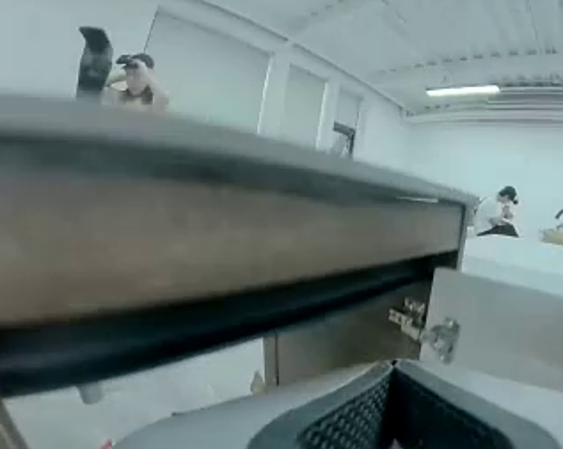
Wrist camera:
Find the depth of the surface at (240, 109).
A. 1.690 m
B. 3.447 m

B

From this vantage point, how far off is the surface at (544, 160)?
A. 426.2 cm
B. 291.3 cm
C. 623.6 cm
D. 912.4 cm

B

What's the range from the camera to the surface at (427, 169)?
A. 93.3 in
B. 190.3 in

B

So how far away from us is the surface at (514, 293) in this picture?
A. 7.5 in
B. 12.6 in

A

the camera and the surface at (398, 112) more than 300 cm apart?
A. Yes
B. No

A

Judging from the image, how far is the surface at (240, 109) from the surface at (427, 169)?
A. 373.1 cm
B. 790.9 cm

A

